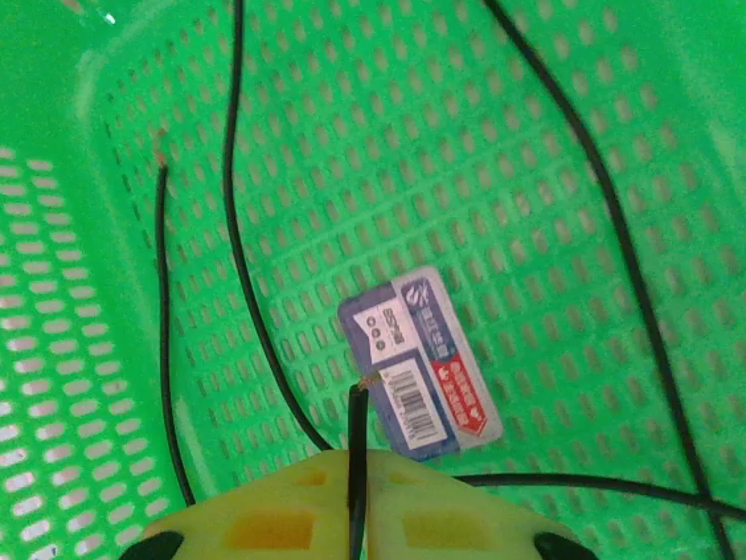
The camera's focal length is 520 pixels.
If a marble started at the green basket at x=679, y=106 and rolled straight toward the right edge of the photo, would it cross the photo's centre line? no
Dragging the green basket at x=679, y=106 to the left in the image: toward the centre or away from the centre? toward the centre
